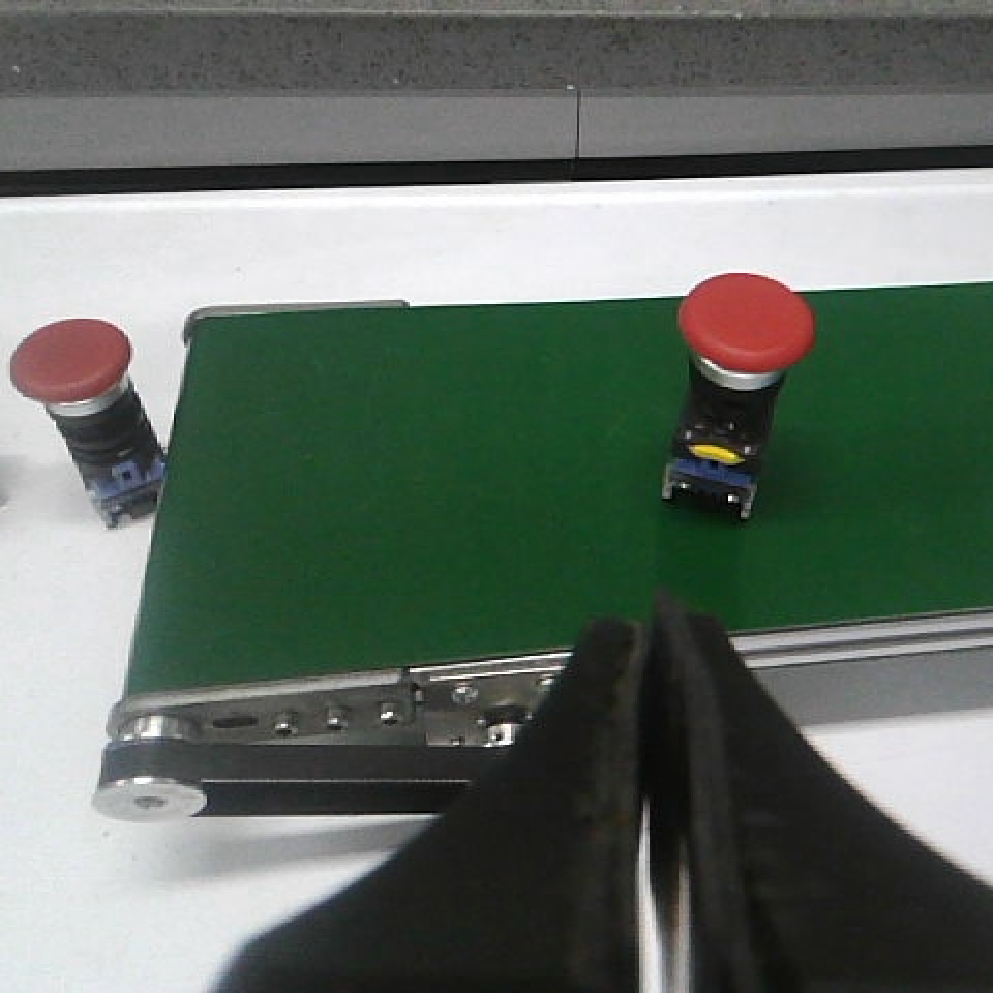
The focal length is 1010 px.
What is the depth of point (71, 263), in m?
0.482
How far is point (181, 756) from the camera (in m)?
0.270
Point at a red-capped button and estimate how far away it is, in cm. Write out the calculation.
Pixel: (743, 321)
Edges: (679, 322), (814, 322)
Span in the image = 814 - 679 = 135 px
Real span: about 3.7 cm
Depth = focal length * real span / span in the image = 1010 * 3.7 / 135 = 27.7 cm
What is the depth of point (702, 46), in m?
0.498
